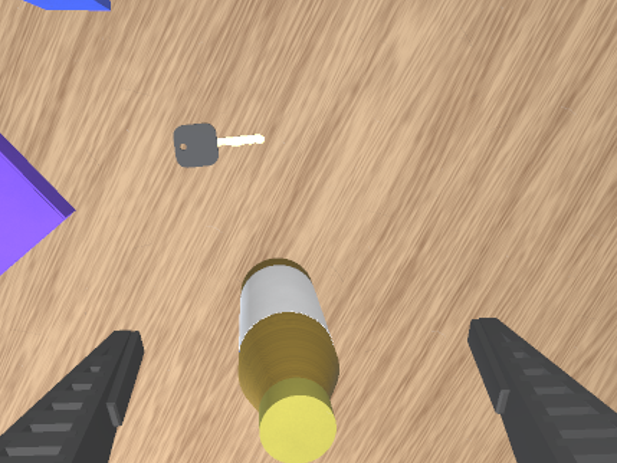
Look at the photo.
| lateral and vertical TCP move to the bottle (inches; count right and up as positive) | (-0.2, -2.9) |
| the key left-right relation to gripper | left |
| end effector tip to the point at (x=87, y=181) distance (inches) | 9.1 |
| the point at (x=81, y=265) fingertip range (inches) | 9.4 |
